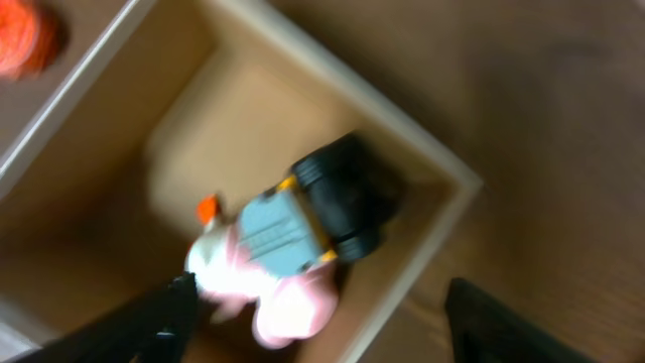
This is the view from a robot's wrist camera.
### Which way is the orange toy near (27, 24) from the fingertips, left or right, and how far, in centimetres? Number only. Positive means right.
-19.8

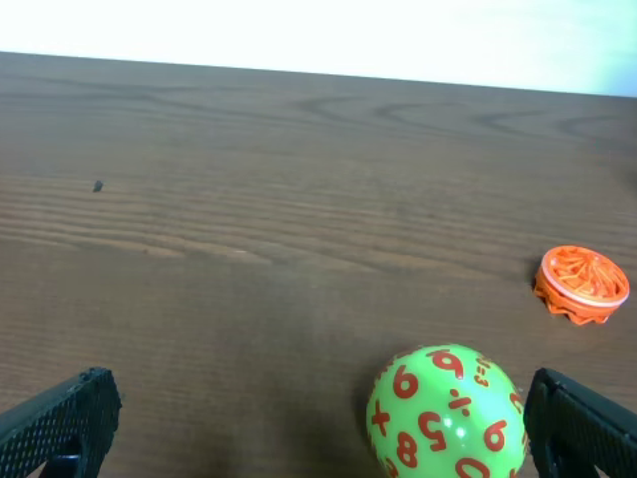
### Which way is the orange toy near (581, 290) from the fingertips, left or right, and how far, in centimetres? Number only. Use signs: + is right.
16.3

